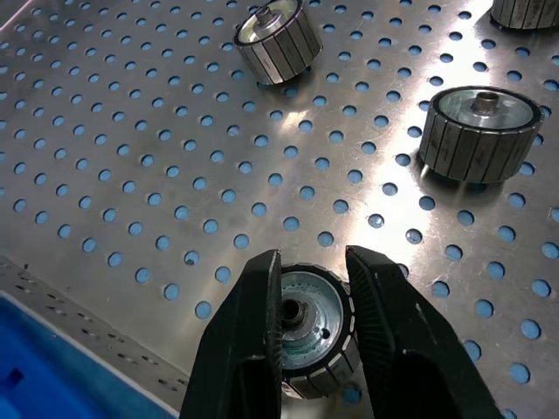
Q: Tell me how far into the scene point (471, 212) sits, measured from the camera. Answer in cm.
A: 14.5 centimetres or so.
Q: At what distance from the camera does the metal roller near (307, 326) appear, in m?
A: It's 0.098 metres away.
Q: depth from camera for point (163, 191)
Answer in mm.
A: About 179 millimetres.
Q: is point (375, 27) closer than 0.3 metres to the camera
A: Yes.
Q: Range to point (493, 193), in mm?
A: Roughly 147 millimetres from the viewpoint.
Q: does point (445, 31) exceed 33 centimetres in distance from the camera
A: No.
